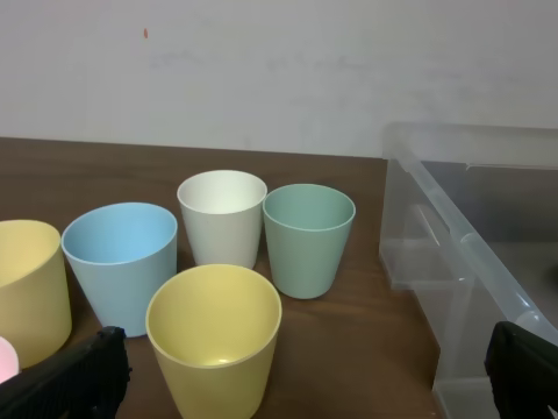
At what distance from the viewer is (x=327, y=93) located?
0.56 meters

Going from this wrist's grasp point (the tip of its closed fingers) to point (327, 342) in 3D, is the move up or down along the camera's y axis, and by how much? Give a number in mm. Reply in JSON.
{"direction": "down", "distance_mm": 73}

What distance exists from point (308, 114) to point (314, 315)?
0.35 m

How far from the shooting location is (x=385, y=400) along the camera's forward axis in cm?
25.9

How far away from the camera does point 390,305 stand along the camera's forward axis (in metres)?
0.34

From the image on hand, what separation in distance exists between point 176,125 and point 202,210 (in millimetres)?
286

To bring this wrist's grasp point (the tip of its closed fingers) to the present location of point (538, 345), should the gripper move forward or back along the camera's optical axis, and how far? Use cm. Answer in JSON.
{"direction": "back", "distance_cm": 2.4}

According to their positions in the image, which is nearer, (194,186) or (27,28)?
(194,186)

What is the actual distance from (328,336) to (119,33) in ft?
1.60

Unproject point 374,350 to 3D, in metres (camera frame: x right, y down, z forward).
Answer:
(0.076, 0.112, 0.294)

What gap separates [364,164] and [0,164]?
0.52 meters

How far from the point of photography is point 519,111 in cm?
55.9

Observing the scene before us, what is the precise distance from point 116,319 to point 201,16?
41.2 centimetres

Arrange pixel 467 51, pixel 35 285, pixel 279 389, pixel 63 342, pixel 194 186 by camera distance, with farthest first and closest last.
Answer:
pixel 467 51
pixel 194 186
pixel 63 342
pixel 279 389
pixel 35 285

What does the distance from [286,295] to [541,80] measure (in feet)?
1.66

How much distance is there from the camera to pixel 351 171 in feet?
1.86

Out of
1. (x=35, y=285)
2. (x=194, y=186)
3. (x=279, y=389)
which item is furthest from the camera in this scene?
(x=194, y=186)

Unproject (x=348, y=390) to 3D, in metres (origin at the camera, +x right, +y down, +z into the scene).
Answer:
(0.049, 0.129, 0.265)

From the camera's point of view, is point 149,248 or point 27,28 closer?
point 149,248

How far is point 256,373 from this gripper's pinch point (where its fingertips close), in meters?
0.12

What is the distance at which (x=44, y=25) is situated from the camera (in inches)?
20.82

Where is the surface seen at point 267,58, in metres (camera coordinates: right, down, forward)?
(-0.015, -0.214, 0.537)

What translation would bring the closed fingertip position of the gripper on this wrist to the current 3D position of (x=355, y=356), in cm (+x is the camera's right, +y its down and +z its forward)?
(5.5, 8.1, 19.5)

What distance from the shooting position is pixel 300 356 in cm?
28.9

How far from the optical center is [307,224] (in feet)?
1.18

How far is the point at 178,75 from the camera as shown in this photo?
21.86 inches

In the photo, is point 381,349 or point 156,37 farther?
point 156,37
